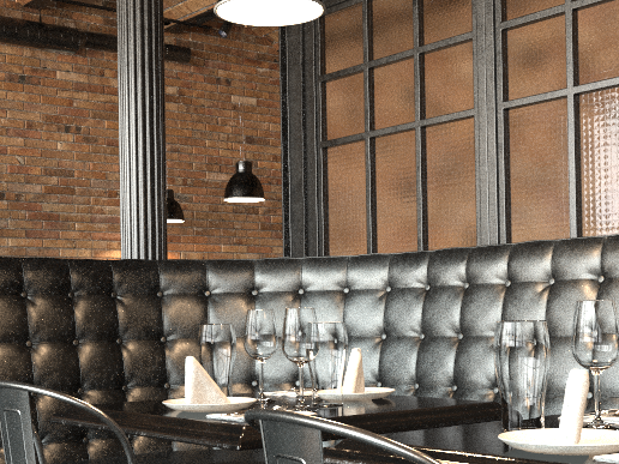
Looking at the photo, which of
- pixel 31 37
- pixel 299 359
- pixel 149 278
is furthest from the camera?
pixel 31 37

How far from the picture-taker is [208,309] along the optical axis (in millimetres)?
4014

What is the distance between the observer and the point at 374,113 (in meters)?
4.65

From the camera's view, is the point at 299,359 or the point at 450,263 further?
the point at 450,263

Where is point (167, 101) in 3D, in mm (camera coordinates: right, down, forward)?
(-1239, -1133, 9359)

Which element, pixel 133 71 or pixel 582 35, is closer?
pixel 582 35

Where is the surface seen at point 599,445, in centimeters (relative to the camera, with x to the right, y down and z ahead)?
(44, 33, 160)

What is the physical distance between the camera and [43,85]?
8.65 meters

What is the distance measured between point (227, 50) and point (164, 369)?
6279mm

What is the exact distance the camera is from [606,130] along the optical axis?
146 inches

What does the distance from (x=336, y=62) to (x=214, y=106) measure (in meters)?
4.92

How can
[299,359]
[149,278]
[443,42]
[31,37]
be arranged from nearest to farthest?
[299,359] < [149,278] < [443,42] < [31,37]

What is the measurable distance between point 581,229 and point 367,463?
2.19 m

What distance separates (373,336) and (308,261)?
1.34ft

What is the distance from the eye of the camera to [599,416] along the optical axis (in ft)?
6.52

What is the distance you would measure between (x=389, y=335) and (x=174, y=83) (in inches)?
238

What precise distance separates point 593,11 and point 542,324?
2119 millimetres

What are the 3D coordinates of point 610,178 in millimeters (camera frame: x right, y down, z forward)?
(1037, -185, 3699)

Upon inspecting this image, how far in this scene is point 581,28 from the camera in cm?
382

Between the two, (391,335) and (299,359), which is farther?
(391,335)

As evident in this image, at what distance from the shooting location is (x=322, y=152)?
490cm

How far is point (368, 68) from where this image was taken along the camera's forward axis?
468 centimetres

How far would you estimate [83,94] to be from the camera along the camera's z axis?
8853mm
